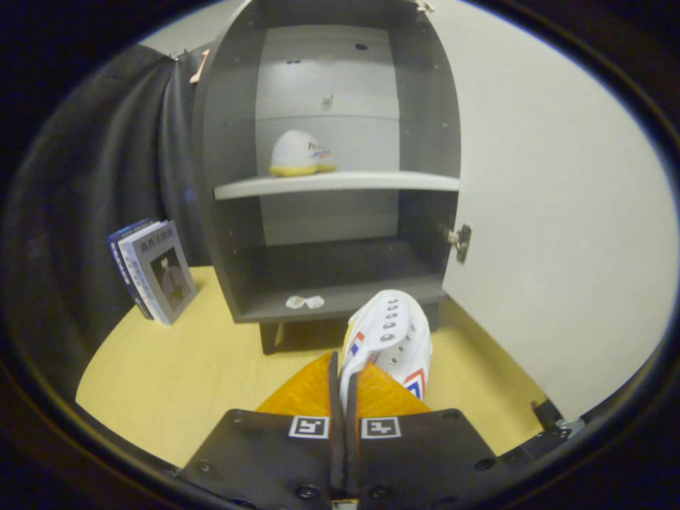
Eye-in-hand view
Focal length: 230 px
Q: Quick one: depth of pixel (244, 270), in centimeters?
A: Maybe 35.0 centimeters.
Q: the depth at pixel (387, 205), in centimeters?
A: 56.5 centimeters from the camera.
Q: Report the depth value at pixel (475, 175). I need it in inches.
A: It's roughly 10.1 inches from the lens.
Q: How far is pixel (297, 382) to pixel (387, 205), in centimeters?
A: Estimated: 53.0 centimeters.
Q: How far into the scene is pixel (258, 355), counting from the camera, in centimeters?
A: Looks like 38.1 centimeters.
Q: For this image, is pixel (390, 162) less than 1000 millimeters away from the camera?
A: yes
